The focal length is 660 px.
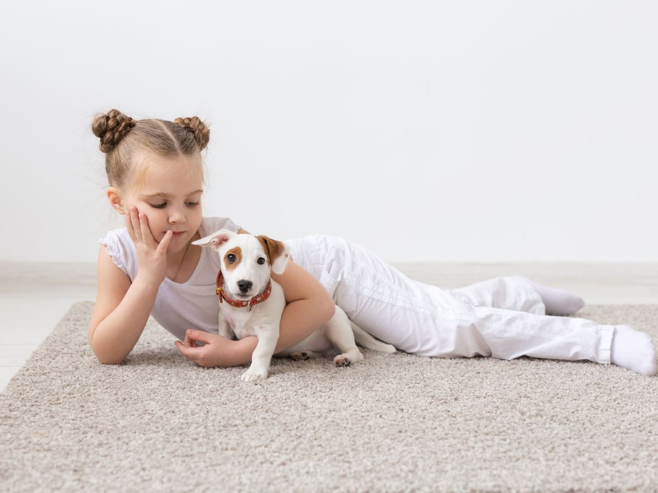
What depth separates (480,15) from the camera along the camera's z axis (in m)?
2.51

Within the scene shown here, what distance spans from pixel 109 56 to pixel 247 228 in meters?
0.81

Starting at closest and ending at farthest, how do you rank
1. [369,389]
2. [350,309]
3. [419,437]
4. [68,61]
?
[419,437]
[369,389]
[350,309]
[68,61]

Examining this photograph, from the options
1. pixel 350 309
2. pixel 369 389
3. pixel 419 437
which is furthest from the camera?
pixel 350 309

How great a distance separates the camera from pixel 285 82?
2.51 m

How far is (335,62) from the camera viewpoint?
8.23 ft

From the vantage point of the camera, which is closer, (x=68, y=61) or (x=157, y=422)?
(x=157, y=422)

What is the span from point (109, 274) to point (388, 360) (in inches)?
23.9

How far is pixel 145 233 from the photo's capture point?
1231 millimetres

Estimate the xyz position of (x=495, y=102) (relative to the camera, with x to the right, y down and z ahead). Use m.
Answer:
(0.64, -0.56, 2.56)

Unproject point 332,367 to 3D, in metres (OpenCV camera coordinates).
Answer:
(0.01, 0.25, 1.35)

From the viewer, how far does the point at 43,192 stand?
8.27ft

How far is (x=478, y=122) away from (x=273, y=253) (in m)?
1.57

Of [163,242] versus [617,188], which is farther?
[617,188]

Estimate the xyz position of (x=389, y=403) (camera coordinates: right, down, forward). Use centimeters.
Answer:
(10, 27, 112)

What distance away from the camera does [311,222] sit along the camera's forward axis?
2580mm

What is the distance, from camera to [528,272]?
2.64 m

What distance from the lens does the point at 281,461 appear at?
0.89 metres

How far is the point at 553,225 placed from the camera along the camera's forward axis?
8.64ft

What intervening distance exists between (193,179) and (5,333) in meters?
0.85

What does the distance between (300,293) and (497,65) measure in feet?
5.20

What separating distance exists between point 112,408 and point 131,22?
1.77 m
